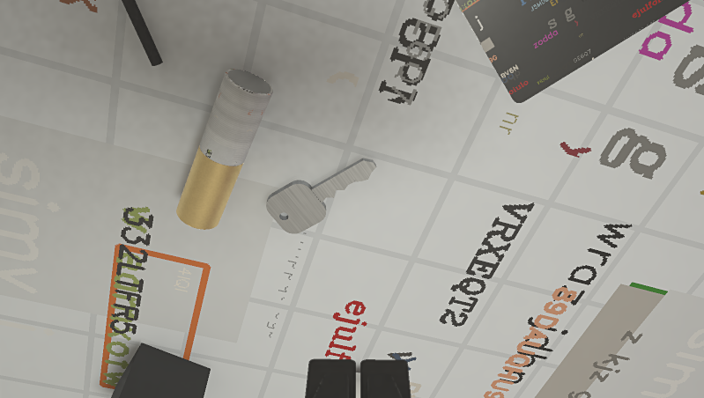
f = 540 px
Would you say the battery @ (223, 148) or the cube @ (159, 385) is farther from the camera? Farther: the cube
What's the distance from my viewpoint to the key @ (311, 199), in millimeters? Around 232mm.
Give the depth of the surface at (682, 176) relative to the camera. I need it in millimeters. Around 234mm.
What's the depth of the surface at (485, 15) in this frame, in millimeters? The camera is 195mm from the surface at (485, 15).
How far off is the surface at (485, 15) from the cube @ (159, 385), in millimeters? Approximately 225mm.
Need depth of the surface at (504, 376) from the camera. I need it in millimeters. Estimated at 299mm.
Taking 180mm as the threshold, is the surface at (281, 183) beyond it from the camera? yes
